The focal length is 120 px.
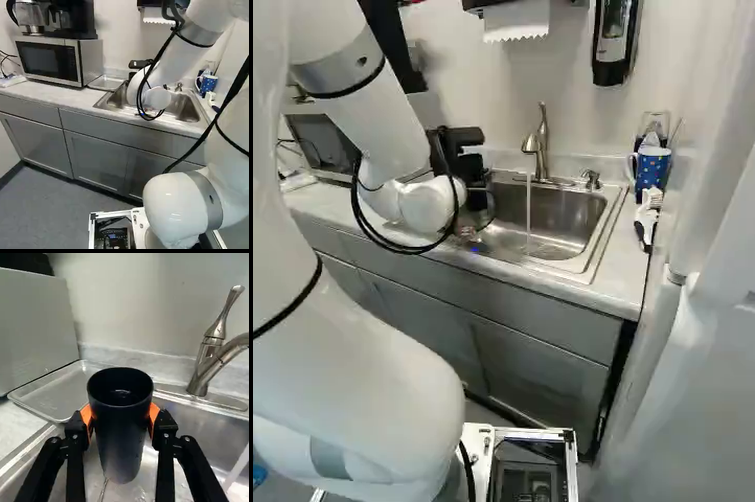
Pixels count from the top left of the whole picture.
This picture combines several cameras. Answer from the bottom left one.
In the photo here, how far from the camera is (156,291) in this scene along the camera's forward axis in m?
0.409

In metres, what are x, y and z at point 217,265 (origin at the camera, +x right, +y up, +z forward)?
(0.243, 0.292, 0.333)

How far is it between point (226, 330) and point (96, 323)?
0.460 metres

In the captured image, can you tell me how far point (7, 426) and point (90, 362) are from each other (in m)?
0.373

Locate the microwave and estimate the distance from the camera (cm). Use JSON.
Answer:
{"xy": [16, 325], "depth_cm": 32.2}

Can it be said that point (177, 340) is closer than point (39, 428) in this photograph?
No

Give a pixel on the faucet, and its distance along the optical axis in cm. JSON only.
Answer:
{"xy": [204, 368], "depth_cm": 31.6}

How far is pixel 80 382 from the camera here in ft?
1.515

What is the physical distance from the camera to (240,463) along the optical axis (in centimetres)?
17.6

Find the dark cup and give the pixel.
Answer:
(122,434)

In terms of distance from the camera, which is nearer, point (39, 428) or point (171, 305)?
point (39, 428)

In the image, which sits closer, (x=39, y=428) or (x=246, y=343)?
(x=246, y=343)

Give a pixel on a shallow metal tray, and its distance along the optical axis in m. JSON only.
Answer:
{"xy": [55, 396], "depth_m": 0.376}

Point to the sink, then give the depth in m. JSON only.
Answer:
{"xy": [192, 427], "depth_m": 0.372}

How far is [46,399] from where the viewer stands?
0.357m

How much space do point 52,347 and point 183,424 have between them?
51.2 cm

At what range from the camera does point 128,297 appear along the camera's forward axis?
44.7 cm

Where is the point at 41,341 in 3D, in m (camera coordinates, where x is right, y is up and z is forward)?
(-0.272, 0.116, 0.398)

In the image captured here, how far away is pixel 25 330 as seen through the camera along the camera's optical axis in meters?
0.345

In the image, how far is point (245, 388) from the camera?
1.297 feet

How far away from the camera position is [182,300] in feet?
1.290

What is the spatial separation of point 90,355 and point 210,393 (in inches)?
19.30
